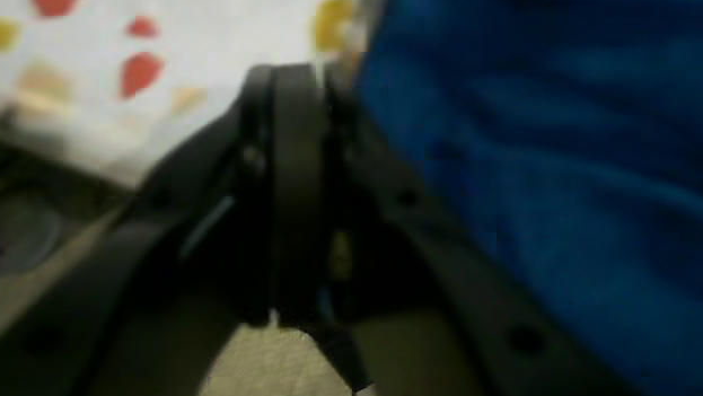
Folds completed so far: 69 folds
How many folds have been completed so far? 69 folds
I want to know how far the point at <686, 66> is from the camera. About 13.6 cm.
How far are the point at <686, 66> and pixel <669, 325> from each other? approx 5.7 cm
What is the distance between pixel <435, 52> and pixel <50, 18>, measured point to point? Just about 8.2 cm.
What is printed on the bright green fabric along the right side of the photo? The fabric on the right side is blue, not green, and no print can be made out on it.
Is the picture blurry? Yes, it is blurry.
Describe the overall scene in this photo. A dark gripper reaches into the middle of a blurry, dim view. Rumpled blue fabric fills the right side, and a white surface with red, yellow and pale orange spots lies at the upper left. A tan surface shows below.
